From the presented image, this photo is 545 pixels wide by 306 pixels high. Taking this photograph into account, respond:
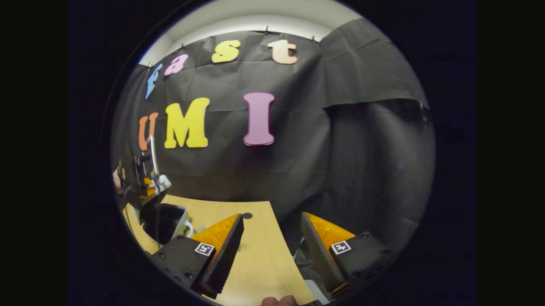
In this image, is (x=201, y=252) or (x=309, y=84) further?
(x=309, y=84)

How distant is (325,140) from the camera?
0.79 m

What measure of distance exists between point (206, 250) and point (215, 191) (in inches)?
30.78

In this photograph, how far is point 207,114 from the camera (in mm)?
673

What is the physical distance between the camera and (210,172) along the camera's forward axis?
74.7 centimetres

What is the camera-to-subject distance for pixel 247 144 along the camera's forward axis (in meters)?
0.74

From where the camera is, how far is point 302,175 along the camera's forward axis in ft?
2.73

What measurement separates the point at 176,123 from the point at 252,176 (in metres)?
0.58

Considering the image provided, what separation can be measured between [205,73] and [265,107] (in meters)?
0.47

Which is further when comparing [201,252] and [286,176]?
[286,176]

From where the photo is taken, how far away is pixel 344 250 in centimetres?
6.1

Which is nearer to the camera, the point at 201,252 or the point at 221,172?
the point at 201,252

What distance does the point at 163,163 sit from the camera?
2.233ft

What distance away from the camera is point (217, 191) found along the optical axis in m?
0.78

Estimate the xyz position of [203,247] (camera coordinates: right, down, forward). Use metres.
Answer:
(-0.043, 0.059, 0.067)

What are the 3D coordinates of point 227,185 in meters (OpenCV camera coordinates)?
(-0.252, 0.131, 0.782)

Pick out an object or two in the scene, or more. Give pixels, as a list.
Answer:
- open suitcase (166, 219)

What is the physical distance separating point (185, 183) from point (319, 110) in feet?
3.18
